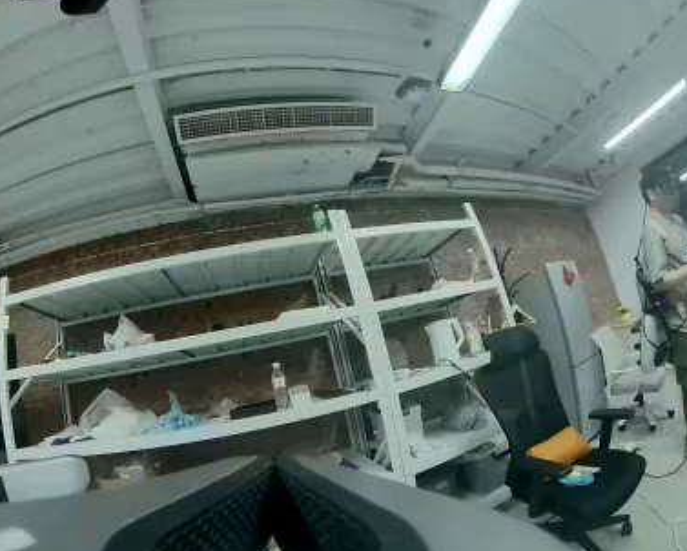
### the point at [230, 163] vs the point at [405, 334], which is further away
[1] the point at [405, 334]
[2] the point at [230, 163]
1

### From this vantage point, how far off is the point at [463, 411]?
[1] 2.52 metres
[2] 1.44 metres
2

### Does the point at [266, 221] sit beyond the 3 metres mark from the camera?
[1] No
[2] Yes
1

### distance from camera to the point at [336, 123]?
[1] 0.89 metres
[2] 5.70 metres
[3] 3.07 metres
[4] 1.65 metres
4

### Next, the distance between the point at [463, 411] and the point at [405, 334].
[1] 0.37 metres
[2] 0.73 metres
2

